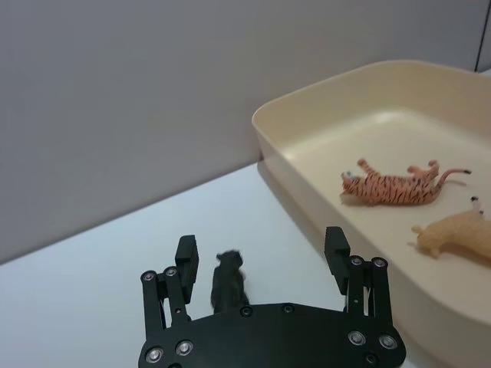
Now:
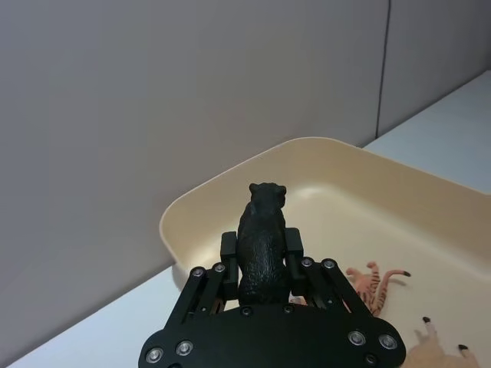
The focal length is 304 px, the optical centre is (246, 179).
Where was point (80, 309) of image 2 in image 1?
[188, 181]
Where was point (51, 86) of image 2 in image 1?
[183, 0]
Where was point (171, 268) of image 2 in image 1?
[256, 165]
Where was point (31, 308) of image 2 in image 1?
[158, 170]
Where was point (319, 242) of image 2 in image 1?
[385, 152]
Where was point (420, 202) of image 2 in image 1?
out of view
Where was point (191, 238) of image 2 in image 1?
[272, 138]
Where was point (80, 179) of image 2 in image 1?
[196, 75]
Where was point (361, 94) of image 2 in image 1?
[455, 24]
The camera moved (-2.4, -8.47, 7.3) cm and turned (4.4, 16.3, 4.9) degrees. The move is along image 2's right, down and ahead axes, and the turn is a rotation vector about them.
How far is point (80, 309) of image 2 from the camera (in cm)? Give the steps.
Match in image 1: (188, 181)
Lens distortion: small
Without the rotation = (188, 181) rotated by (-4.4, -16.3, -4.9) degrees = (92, 215)
Disparity in y = 215 − 309 = -94 px
Pixels from centre = 215 − 179 = 36 px
Depth = (focal length × move down − pixels from centre × move ahead) ÷ disparity = (304 × (-8.47) − 36 × 7.3) ÷ (-94) = (-2574.88 − 262.8) ÷ (-94) = -2837.68 ÷ (-94) = 30.2 cm
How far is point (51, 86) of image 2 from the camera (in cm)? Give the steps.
Match in image 1: (183, 0)
Lens distortion: small
Without the rotation = (183, 0) rotated by (-4.4, -16.3, -4.9) degrees = (73, 22)
Disparity in y = 22 − 86 = -64 px
Pixels from centre = 22 − 179 = -157 px
Depth = (focal length × move down − pixels from centre × move ahead) ÷ disparity = (304 × (-8.47) − (-157) × 7.3) ÷ (-64) = (-2574.88 − (-1146.1)) ÷ (-64) = -1428.78 ÷ (-64) = 22.3 cm
